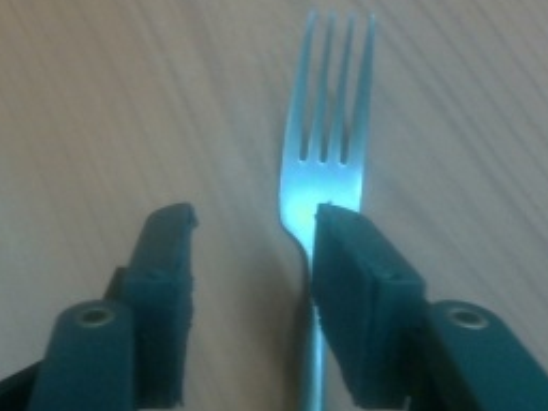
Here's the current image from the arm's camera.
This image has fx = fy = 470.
**Question:** Camera-to-point at column 168, row 73 range?
**Answer:** 14.7 centimeters

**Question:** how far away is the point at column 386, row 270 from the silver fork @ column 326, row 155
**Answer:** 7.2 centimeters

**Question:** the depth at the point at column 18, row 18?
**Answer:** 14.7 centimeters

**Question:** In terms of distance from the camera, does the point at column 386, row 270 exceed the silver fork @ column 326, row 155? Reply YES or NO.
**Answer:** NO

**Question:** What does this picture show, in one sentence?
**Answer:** A four-tined metal fork lies on a light wood-grain surface, with the two dark fingers of a gripper reaching in from the bottom of the view.

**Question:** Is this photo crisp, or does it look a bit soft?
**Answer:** It looks soft and slightly blurry, with little fine detail.

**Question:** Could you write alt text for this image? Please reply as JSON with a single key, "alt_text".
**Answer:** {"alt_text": "A metal fork lying on a wood-grain surface, with two dark gripper fingers in the foreground."}

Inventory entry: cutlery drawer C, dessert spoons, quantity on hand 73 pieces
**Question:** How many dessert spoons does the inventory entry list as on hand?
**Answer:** The entry lists 73 pieces on hand.

